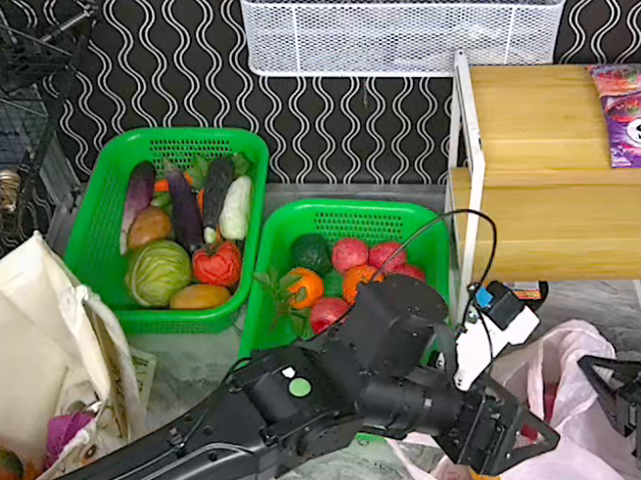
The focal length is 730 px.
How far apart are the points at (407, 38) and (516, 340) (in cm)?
51.7
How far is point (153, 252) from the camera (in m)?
1.04
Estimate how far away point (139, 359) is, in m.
1.01
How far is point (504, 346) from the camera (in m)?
0.62
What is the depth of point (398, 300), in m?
0.53
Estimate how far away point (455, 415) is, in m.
0.61
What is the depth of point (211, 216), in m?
1.12
